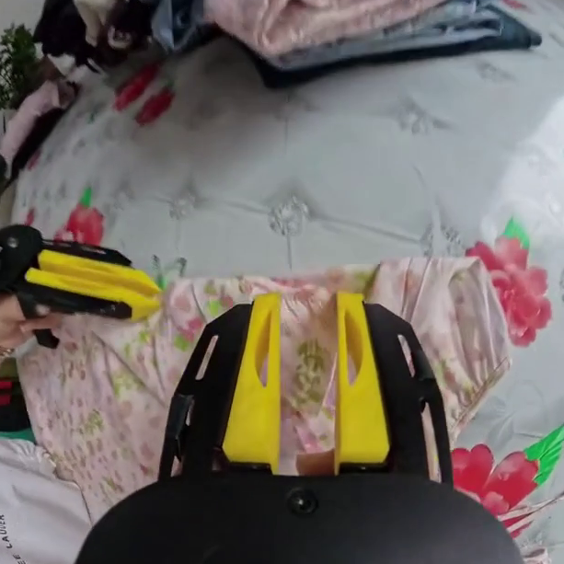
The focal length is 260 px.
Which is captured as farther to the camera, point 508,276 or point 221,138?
point 221,138

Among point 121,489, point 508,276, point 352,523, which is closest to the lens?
point 352,523

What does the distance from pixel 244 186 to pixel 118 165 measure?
0.738 feet

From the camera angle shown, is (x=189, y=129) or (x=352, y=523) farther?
(x=189, y=129)

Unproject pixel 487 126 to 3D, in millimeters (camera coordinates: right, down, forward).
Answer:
(167, -134, 151)

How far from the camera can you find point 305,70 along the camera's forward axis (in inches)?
8.33

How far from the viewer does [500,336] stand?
0.381ft

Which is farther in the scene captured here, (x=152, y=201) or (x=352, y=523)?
(x=152, y=201)

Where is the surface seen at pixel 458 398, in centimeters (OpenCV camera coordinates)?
(10.6, 6.8, 12.2)

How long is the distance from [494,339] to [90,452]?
0.406 meters

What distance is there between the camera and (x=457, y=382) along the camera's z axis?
12.3 centimetres

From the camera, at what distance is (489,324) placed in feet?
0.394

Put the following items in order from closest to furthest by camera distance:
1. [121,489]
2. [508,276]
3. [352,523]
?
[352,523]
[508,276]
[121,489]

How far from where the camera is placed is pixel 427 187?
16.0 centimetres

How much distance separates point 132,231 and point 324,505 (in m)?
0.290

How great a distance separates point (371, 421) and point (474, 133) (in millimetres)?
226

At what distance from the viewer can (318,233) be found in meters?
0.181

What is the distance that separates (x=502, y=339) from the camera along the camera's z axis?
4.53 inches

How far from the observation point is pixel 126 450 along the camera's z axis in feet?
0.649

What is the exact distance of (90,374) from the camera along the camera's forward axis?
227mm

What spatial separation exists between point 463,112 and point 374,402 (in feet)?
0.786

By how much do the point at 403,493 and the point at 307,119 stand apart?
25.3 centimetres

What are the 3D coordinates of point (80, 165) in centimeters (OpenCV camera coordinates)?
(-35.5, -21.2, 35.2)
